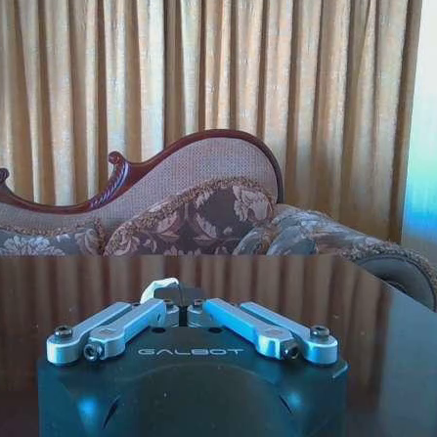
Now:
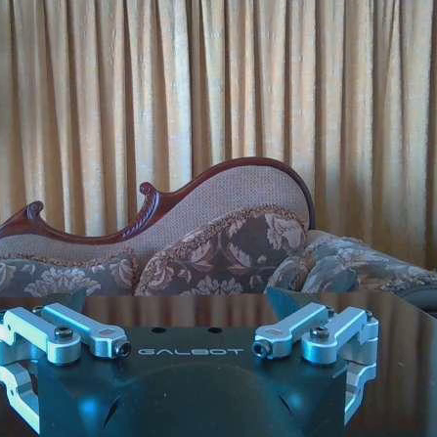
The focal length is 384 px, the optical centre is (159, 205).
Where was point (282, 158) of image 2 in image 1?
[254, 133]
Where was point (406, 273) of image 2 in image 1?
[363, 243]
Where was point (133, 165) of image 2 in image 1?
[105, 135]
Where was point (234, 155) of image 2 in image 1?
[206, 128]
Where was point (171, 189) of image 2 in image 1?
[142, 160]
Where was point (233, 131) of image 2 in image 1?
[207, 104]
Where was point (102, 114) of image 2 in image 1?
[73, 81]
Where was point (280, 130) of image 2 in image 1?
[254, 104]
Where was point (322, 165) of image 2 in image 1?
[293, 141]
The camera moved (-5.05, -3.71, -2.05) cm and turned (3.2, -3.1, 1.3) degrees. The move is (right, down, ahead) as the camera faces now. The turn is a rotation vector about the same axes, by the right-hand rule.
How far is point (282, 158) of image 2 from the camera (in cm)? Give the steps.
Match in image 1: (254, 133)
Lens distortion: small
Corrected for the turn = (254, 133) rotated by (-3.2, 3.1, -1.3) degrees = (274, 152)
Disparity in x = 274 − 282 = -8 px, too small to triangulate
Depth ≈ 239.7 cm
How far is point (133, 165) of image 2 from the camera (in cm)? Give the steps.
Match in image 1: (105, 135)
Lens distortion: small
Corrected for the turn = (105, 135) rotated by (-3.2, 3.1, -1.3) degrees = (125, 158)
Disparity in x = 125 − 133 = -8 px, too small to triangulate
Depth ≈ 241.6 cm
